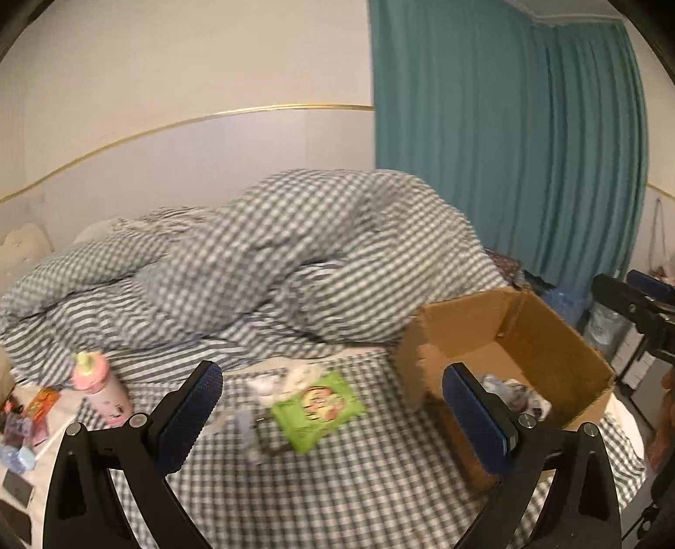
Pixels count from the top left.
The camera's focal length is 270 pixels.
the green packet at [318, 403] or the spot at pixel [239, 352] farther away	spot at pixel [239, 352]
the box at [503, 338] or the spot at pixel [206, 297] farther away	box at [503, 338]
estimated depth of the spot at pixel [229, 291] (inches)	16.8
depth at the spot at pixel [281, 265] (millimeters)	440
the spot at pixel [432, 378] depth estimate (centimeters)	29.2
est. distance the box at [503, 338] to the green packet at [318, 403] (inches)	16.0
